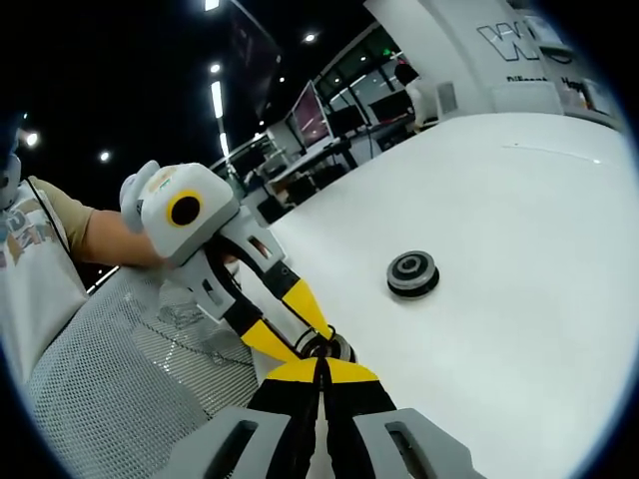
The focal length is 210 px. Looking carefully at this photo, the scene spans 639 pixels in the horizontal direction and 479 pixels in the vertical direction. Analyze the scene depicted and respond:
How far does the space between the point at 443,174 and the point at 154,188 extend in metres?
0.391

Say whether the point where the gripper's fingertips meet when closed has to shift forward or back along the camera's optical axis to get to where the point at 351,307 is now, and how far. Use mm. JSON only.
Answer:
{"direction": "forward", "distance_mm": 59}

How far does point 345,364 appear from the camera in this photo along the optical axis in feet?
0.305

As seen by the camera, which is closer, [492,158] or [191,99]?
[492,158]

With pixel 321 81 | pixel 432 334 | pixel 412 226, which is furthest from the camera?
pixel 321 81

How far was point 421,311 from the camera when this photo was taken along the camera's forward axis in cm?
14.2

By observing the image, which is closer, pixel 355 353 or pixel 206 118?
pixel 355 353

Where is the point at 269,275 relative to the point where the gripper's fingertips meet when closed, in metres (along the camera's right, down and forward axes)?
(-0.042, -0.046, 0.022)

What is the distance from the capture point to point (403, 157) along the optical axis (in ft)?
1.652

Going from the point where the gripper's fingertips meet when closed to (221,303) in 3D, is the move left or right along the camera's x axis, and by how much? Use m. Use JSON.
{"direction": "left", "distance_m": 0.077}

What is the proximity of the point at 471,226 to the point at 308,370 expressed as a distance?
20.4 centimetres

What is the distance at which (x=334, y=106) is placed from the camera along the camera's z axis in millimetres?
3364

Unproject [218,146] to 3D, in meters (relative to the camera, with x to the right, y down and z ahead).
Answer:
(-2.198, -2.266, 3.670)

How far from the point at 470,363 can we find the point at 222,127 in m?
4.271

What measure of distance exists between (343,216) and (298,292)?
0.802ft

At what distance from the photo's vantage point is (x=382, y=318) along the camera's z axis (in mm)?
157

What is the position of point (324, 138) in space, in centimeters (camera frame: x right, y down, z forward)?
(0.9, -39.6, 65.1)

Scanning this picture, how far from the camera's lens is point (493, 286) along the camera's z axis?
0.118m

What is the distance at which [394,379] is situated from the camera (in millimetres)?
112

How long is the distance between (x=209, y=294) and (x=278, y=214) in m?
3.305

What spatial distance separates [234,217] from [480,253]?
0.216m

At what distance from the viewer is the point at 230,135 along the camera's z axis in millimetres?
3601

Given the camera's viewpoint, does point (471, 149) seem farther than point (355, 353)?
Yes

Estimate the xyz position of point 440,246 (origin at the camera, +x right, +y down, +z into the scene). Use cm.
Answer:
(11.5, -0.6, 18.3)

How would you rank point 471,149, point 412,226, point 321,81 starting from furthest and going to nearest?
point 321,81, point 471,149, point 412,226

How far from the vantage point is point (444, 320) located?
12.5 cm

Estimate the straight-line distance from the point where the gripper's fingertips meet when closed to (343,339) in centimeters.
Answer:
1.8
